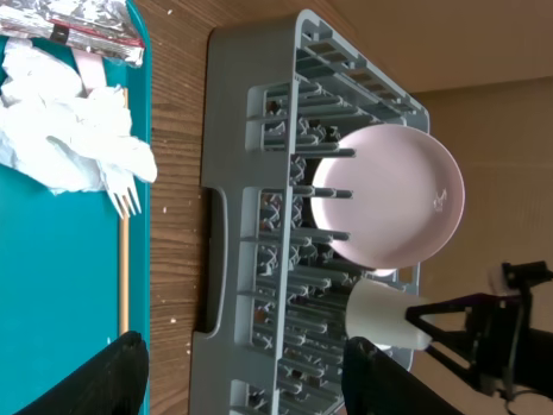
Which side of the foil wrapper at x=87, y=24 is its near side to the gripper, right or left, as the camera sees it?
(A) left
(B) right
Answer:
(B)
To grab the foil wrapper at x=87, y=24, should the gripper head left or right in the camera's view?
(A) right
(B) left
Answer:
(B)
